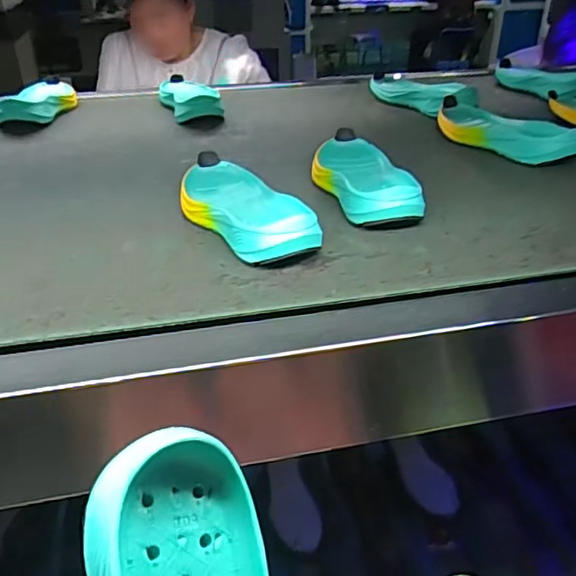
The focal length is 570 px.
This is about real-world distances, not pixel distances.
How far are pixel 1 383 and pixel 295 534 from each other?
0.537 meters

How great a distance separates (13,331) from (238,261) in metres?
0.179

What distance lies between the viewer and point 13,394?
0.328m

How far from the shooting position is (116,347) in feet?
1.221

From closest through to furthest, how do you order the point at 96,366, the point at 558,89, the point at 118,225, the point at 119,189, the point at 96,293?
the point at 96,366 → the point at 96,293 → the point at 118,225 → the point at 119,189 → the point at 558,89

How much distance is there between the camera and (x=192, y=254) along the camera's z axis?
486 millimetres

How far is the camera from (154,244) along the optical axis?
1.645 ft

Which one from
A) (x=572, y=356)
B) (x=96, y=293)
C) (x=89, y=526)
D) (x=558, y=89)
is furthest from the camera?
(x=572, y=356)

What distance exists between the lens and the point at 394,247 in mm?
499

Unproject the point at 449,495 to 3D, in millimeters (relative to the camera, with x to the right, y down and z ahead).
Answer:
(210, 269, 737)

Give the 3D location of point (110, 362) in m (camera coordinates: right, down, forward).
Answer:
(-0.113, 0.047, 0.359)

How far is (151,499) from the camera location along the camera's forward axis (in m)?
0.248

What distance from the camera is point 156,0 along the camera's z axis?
1377 millimetres

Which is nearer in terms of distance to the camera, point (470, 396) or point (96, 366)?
point (96, 366)

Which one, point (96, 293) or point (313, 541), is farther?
point (313, 541)

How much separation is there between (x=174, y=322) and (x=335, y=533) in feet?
1.668

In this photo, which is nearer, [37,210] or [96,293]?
[96,293]

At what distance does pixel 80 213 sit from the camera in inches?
21.99

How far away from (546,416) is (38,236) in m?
0.799

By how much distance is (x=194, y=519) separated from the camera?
0.838ft

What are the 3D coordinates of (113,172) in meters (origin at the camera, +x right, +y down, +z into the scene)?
(-0.207, -0.137, 0.671)

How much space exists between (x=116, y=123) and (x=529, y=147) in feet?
1.901

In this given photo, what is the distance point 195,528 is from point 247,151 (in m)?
0.545
